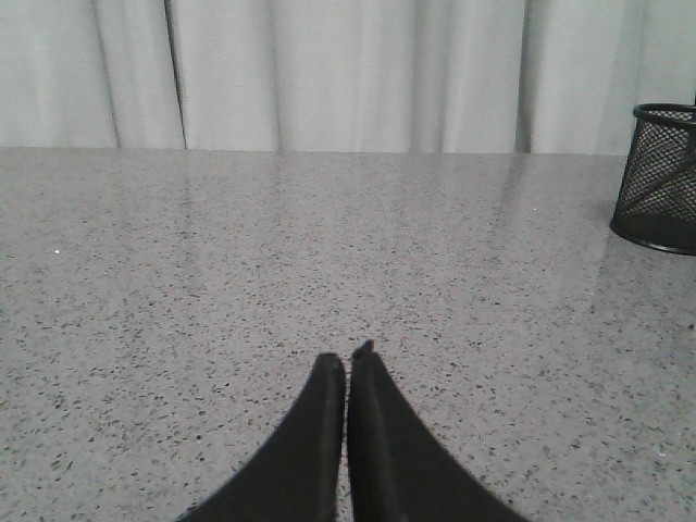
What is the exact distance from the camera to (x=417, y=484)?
0.225ft

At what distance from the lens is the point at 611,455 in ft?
0.712

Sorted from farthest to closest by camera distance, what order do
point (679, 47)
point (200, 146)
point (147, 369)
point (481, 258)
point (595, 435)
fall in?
point (679, 47)
point (200, 146)
point (481, 258)
point (147, 369)
point (595, 435)

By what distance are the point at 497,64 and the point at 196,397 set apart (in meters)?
0.516

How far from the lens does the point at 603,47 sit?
606 mm

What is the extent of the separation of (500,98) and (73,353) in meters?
0.530

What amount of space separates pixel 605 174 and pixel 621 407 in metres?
0.406

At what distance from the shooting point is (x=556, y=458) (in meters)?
0.214

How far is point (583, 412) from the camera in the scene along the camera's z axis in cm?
23.9

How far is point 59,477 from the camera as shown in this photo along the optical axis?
0.641ft

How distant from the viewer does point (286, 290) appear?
1.072 feet

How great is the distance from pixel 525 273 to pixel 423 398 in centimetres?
15.5

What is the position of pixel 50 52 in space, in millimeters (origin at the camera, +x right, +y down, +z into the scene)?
(-294, -184, 535)

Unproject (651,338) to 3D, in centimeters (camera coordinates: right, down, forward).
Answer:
(16.6, 5.4, 29.6)

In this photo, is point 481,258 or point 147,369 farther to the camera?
point 481,258

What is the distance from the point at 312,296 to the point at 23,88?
0.424 meters

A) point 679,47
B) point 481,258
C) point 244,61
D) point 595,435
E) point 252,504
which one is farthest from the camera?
point 679,47

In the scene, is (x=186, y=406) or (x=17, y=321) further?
(x=17, y=321)

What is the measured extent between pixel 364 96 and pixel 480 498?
55.5 cm

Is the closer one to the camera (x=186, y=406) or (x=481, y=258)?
(x=186, y=406)

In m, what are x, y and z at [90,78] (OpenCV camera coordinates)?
(-0.264, -0.164, 0.554)

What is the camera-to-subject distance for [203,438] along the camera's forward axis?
21.5cm

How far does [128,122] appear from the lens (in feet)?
1.886
